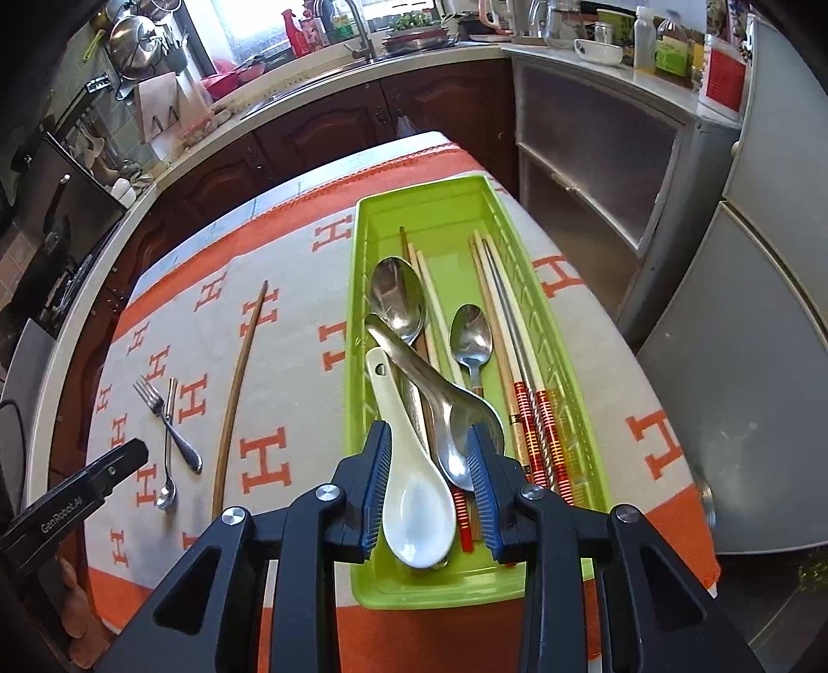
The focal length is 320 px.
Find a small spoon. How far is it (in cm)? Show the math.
Location: (470, 339)
Opposite edges: (451, 350), (491, 350)
Size in pixels = 491 − 451 = 40 px
Real size ≈ 2.6 cm
Distance from the camera = focal length × real size / size in pixels = 320 × 2.6 / 40 = 20.8 cm
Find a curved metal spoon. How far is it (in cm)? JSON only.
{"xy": [455, 410], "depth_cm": 16.7}
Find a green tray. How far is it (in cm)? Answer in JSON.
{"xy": [441, 214], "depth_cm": 27.7}
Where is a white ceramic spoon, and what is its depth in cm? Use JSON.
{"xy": [418, 510], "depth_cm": 14.5}
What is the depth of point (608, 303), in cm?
72.2
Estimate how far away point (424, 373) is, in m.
0.180
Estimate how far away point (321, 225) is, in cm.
33.4
